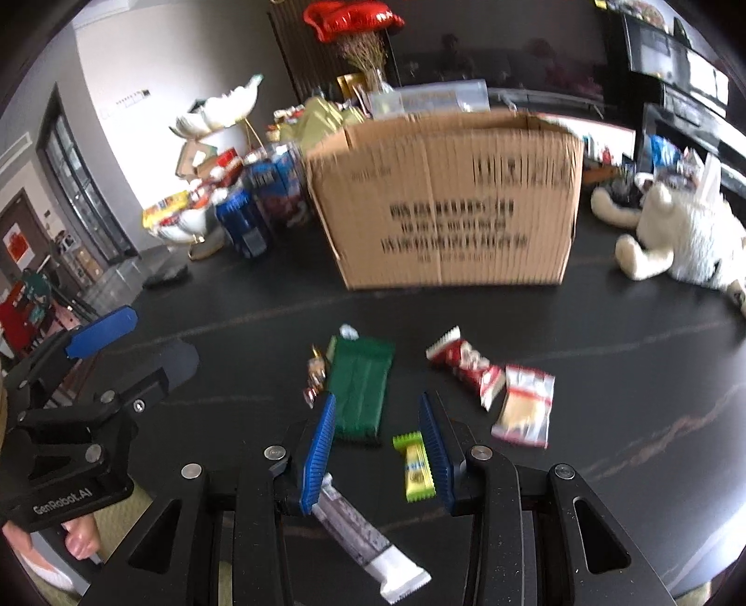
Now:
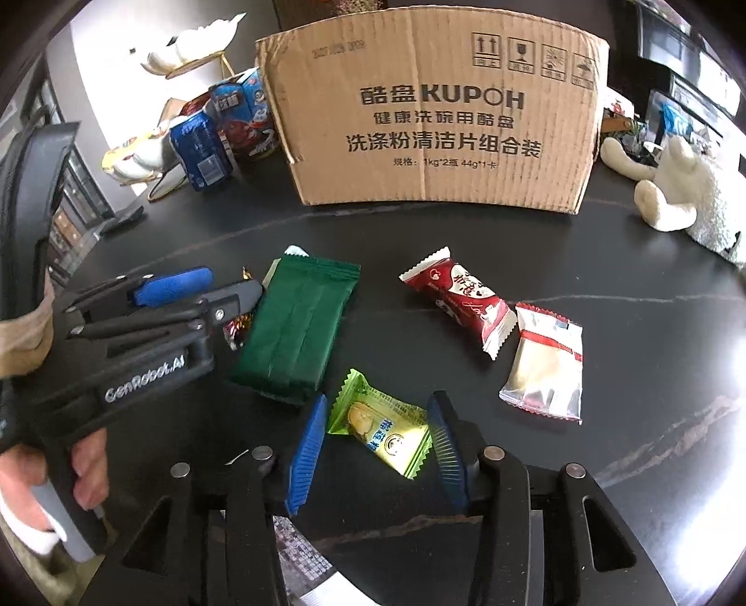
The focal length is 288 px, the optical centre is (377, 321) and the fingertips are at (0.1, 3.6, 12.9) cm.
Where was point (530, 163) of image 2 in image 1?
[520, 253]
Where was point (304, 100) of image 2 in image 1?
[346, 212]
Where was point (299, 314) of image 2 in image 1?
[357, 382]
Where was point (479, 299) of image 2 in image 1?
[478, 370]
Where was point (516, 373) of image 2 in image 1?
[503, 415]
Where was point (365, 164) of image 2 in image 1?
[395, 261]
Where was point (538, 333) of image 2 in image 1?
[520, 388]
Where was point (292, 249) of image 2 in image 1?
[345, 329]
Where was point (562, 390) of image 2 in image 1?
[534, 425]
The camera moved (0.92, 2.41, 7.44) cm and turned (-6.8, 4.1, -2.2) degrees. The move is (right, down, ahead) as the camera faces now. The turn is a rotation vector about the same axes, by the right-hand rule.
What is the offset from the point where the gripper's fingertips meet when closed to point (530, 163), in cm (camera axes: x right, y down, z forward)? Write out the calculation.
Same point in image 1: (520, 253)
Lens distortion: too large to triangulate
Depth ~ 15.6 cm
Right of the camera ~ 10.5 cm
Down from the camera ~ -10.8 cm
From the fingertips = (right, down, depth) - fingertips = (10.5, -10.8, 15.6) - (0.1, 3.6, 12.9) = (10.4, -14.4, 2.7) cm
If I closed now, would that point be between the fingertips? no
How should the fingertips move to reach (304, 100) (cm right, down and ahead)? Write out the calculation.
Same point in image 1: (346, 212)
Lens distortion: too large to triangulate
Depth ~ 14.4 cm
Right of the camera ~ -4.8 cm
Down from the camera ~ -14.5 cm
From the fingertips = (right, down, depth) - fingertips = (-4.8, -14.5, 14.4) - (0.1, 3.6, 12.9) = (-4.9, -18.1, 1.5) cm
If I closed now, would that point be between the fingertips? no
